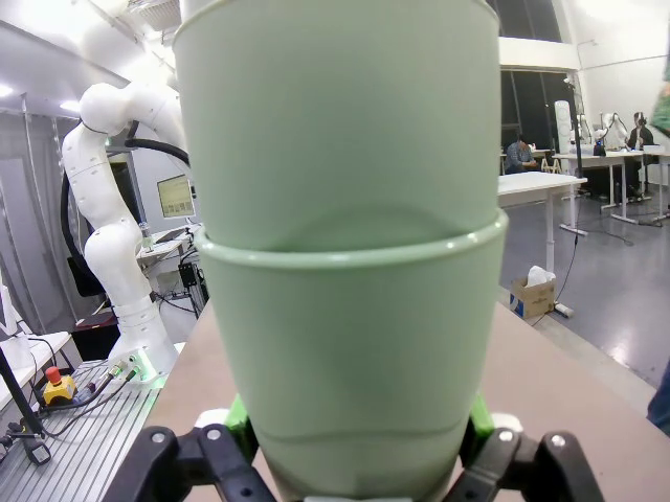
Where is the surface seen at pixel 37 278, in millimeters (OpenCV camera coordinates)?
(-3408, 156, 3322)

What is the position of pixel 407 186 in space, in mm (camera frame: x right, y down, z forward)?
(12, -13, 63)

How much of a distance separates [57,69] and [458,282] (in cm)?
440.6

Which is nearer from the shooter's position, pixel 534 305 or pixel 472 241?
pixel 472 241

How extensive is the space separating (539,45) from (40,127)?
755.8cm

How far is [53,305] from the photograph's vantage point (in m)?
3.568

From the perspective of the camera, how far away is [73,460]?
0.564 metres

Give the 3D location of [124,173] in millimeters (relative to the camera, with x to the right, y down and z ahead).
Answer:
(-2538, -1102, 3912)

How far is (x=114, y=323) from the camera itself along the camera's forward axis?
2070 millimetres

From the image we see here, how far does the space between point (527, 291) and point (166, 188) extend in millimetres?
3123

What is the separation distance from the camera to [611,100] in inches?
171.51

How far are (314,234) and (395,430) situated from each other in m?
0.049

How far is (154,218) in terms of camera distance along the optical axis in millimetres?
3671

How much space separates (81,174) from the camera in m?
0.669

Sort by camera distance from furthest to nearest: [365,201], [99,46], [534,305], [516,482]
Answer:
[99,46]
[534,305]
[516,482]
[365,201]

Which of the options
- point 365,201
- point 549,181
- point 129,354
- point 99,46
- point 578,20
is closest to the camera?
point 365,201

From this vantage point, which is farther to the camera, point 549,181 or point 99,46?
point 99,46

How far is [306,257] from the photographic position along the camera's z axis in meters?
0.066

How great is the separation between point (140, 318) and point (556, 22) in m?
7.087

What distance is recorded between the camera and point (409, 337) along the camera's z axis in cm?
7.1

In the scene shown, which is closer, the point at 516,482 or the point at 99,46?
the point at 516,482

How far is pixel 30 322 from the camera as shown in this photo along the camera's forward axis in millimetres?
3045
